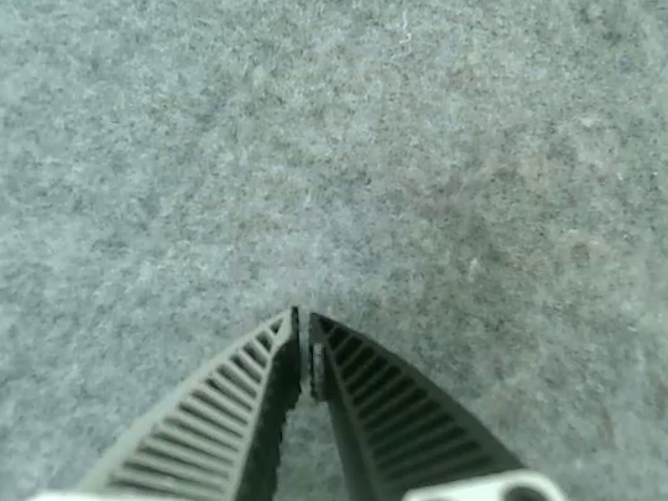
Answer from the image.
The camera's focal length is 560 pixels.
the point at 617,417 depth value: 168 mm
viewer distance to the point at 202,325: 154 mm
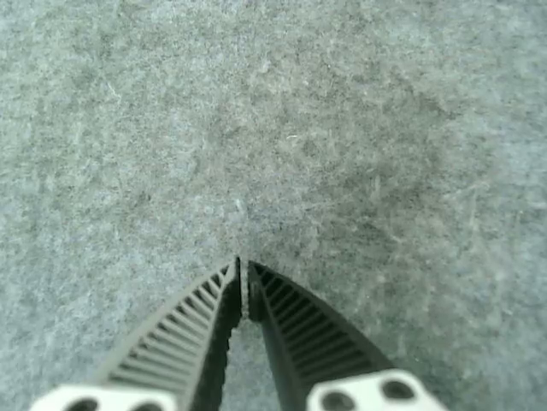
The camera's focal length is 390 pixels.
the point at 453,298 depth value: 141 mm
viewer distance to the point at 305,295: 106 mm
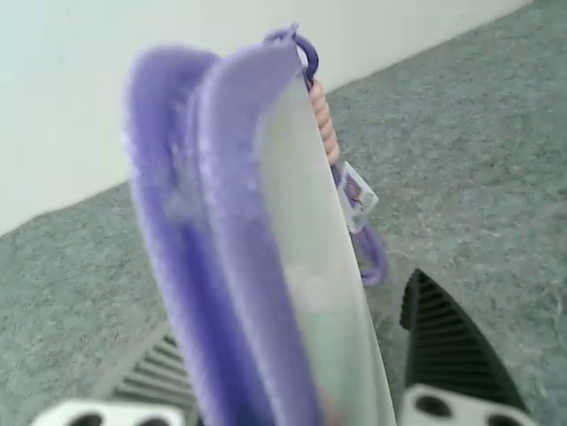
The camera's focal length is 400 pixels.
the point at 32,29 depth value: 364 mm
viewer distance to the point at 43,27: 367 mm
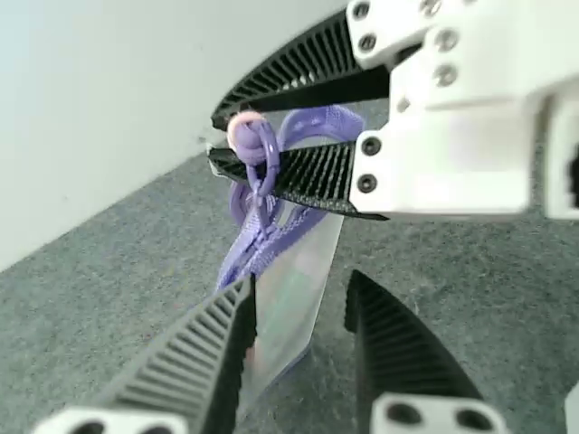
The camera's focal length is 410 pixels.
the point at 102,370 depth value: 308 mm
viewer distance to the point at 400,413: 74 mm
